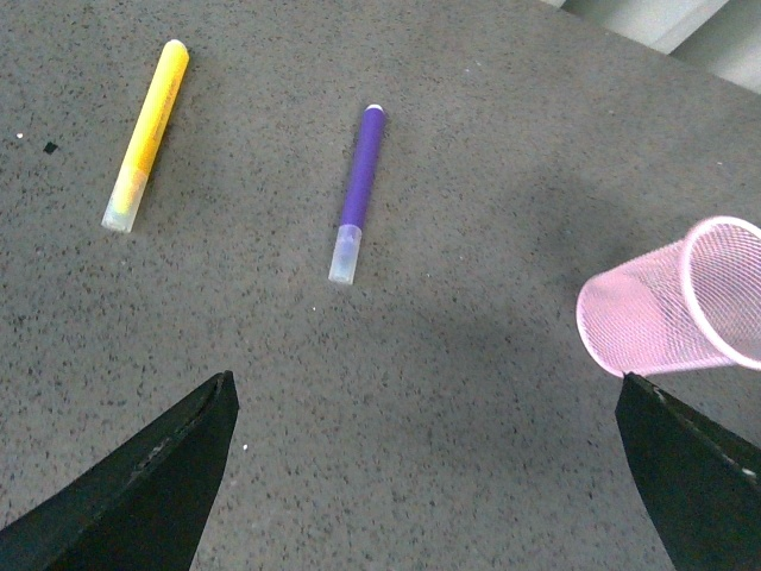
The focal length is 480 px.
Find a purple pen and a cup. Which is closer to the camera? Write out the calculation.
Purple pen: at (359, 192), depth ≈ 30.9 cm
Cup: at (674, 314), depth ≈ 25.8 cm
Depths: 25.8 < 30.9
Answer: cup
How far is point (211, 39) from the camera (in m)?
0.325
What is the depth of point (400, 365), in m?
0.291
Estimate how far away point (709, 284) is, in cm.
29.9
